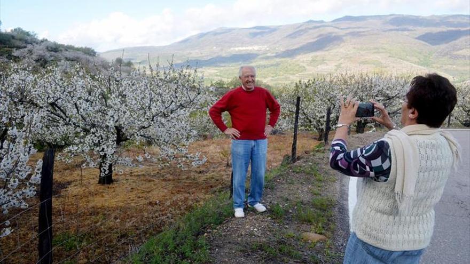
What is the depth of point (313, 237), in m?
4.65
